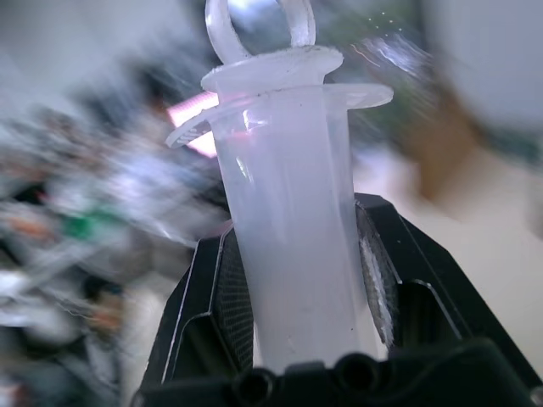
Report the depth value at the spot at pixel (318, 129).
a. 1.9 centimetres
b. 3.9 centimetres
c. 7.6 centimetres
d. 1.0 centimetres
c. 7.6 centimetres

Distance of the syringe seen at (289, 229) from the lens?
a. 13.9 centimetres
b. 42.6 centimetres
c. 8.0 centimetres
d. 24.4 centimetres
c. 8.0 centimetres

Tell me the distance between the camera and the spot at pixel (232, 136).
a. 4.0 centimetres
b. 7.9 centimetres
b. 7.9 centimetres

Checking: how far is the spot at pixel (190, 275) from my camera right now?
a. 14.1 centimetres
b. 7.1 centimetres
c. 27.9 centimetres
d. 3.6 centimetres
b. 7.1 centimetres

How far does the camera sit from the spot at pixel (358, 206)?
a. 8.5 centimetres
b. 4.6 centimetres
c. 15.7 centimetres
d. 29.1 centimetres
a. 8.5 centimetres

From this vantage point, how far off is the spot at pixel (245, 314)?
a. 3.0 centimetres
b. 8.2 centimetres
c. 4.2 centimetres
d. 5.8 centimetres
b. 8.2 centimetres

